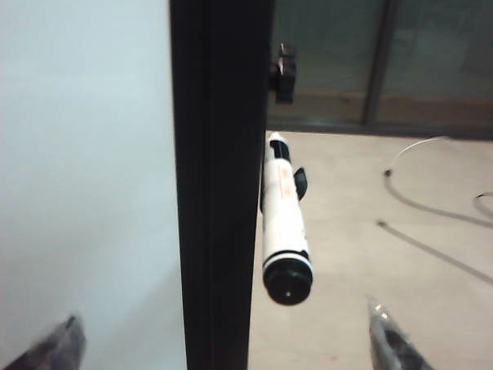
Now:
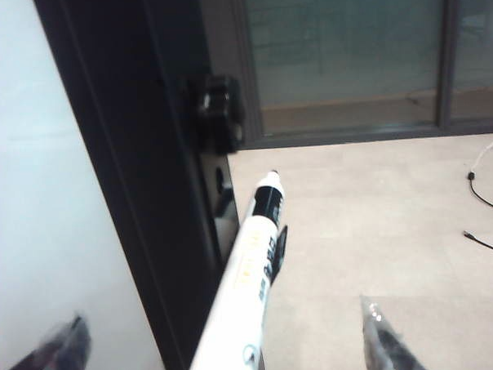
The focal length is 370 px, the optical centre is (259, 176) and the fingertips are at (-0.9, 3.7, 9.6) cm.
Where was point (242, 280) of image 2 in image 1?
[286, 195]
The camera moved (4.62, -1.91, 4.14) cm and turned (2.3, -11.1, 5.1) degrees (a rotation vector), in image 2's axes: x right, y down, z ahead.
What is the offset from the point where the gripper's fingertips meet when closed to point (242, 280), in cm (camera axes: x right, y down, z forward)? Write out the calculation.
Same point in image 1: (286, 195)
Lens distortion: small
Corrected for the turn = (286, 195) rotated by (-2.3, 11.1, -5.1) degrees = (362, 205)
Parallax in x = 362 - 242 = 120 px
Pixels from centre = 362 - 259 = 103 px
Depth = (focal length · move right - pixels from centre · move ahead) / parallax = (370 · 4.62 - 103 · 4.14) / 120 = (1709.4 - 426.42) / 120 = 1282.98 / 120 = 10.7 cm
Right of the camera = (x - centre x) · depth / focal length = (242 - 259) · 10.7 / 370 = -0.5 cm
Down from the camera = (y - centre y) · depth / focal length = (280 - 176) · 10.7 / 370 = 3.0 cm
From the fingertips = (right, down, depth) - fingertips = (-0.5, 3.0, 10.7) - (-0.9, 3.7, 9.6) = (0.4, -0.7, 1.1) cm
Between the fingers? maybe
